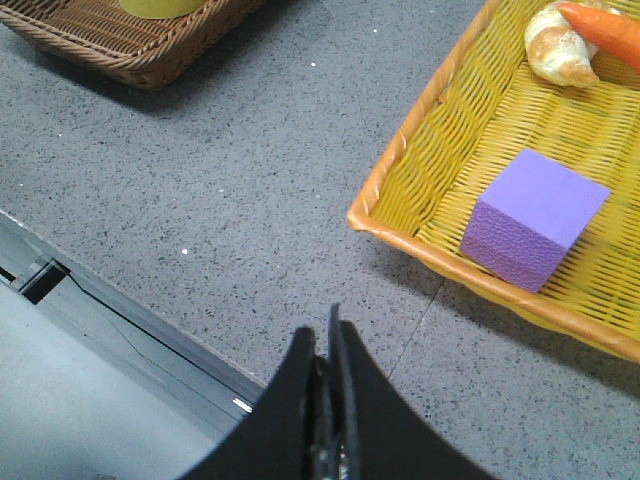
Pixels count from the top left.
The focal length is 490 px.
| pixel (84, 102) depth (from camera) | 47 centimeters |
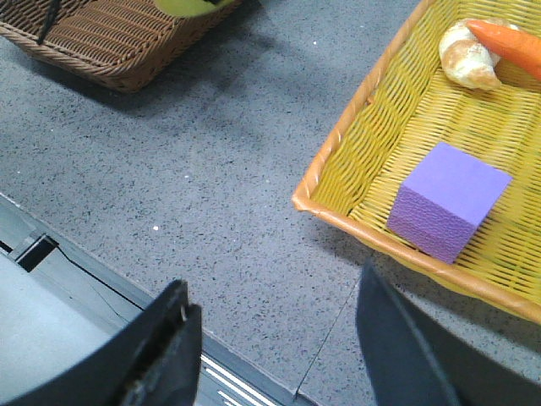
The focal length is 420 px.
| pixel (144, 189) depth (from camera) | 40 centimeters |
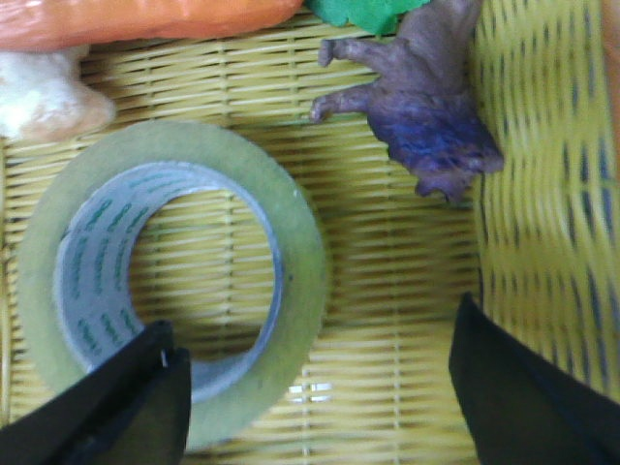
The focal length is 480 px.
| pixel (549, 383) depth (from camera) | 8 centimeters |
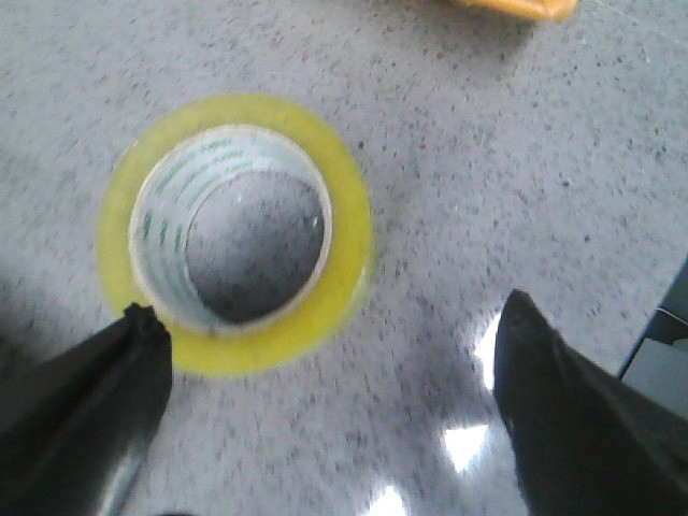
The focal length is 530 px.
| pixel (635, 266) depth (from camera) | 23 centimeters |
